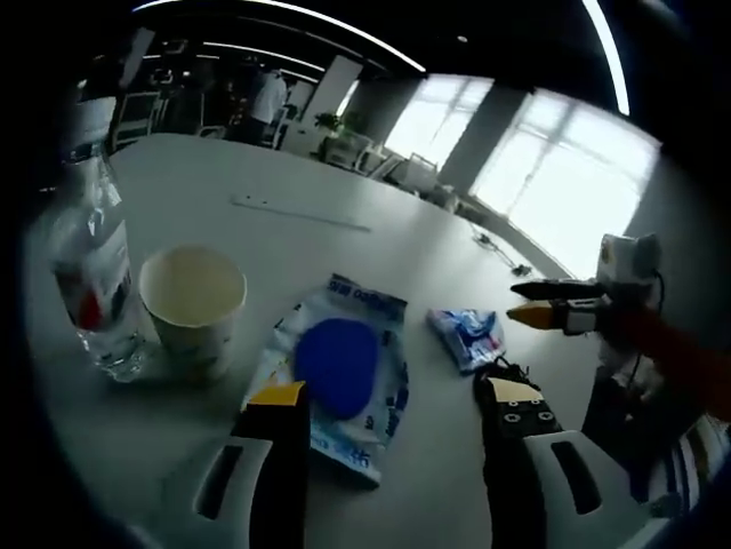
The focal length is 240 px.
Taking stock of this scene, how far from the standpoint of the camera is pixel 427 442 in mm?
183

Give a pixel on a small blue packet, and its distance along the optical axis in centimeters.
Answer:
(468,335), 31.5 centimeters

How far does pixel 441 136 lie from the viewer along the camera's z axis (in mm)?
3068

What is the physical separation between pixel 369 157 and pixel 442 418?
3.356 meters

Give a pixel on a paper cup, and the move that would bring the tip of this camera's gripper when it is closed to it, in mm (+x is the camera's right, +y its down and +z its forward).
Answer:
[192, 294], offset (-109, -43, -19)

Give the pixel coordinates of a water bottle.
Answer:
(90, 263)

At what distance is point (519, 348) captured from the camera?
16.34 inches

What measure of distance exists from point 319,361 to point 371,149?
3.409 meters

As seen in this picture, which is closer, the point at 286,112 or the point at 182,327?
the point at 182,327

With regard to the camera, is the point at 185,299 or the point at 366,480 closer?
the point at 185,299

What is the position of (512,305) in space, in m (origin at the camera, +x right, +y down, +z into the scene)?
(0.336, 0.066, 0.592)

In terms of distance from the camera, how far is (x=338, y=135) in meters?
2.774

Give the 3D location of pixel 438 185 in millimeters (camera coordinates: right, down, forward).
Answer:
(497, -943, 2235)

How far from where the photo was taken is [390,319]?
28.4 cm

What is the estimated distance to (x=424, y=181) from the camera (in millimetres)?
2263

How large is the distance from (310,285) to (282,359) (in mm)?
124

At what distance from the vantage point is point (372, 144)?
3108 mm

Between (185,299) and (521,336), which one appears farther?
(521,336)

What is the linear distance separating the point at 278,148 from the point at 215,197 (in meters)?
2.659

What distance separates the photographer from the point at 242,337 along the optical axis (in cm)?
18.1
